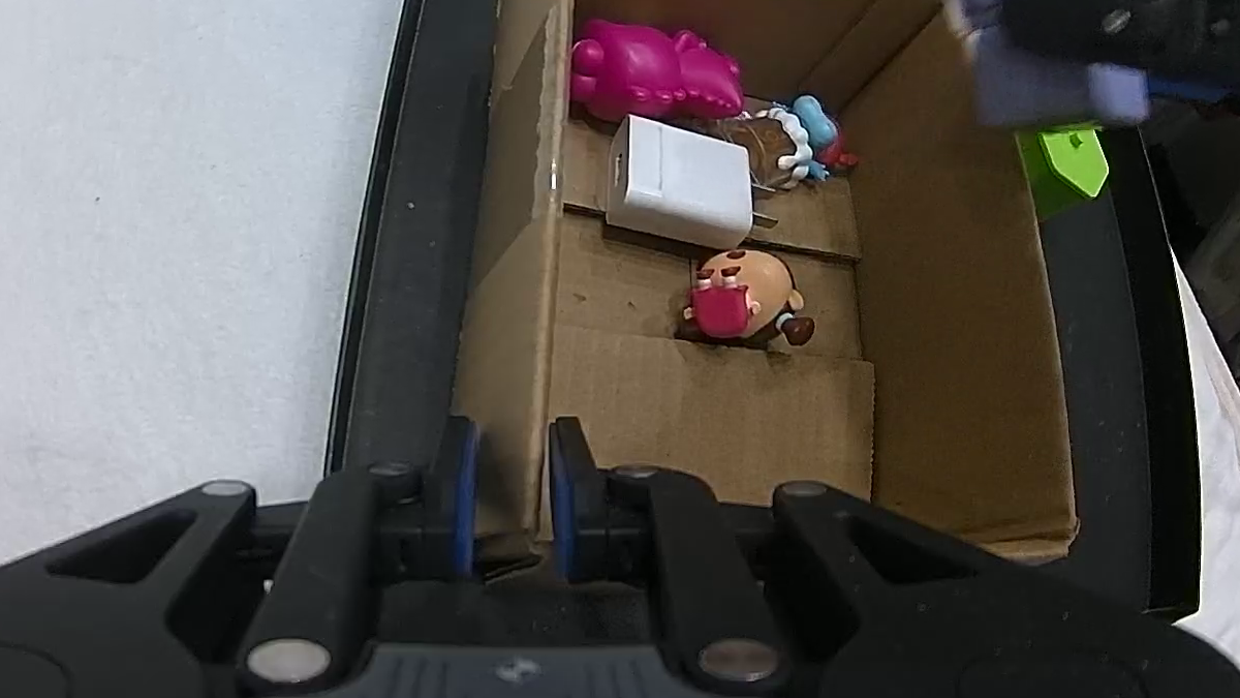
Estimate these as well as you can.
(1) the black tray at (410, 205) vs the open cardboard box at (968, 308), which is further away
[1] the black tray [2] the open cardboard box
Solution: [1] the black tray
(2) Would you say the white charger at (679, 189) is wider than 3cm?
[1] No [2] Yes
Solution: [2] Yes
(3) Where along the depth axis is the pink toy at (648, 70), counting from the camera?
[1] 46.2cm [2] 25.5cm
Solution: [2] 25.5cm
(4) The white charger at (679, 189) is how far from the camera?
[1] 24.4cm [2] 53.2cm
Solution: [1] 24.4cm
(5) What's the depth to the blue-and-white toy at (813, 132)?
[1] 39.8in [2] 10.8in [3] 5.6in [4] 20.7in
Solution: [2] 10.8in
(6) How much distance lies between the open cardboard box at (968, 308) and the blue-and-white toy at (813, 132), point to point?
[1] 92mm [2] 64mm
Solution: [1] 92mm
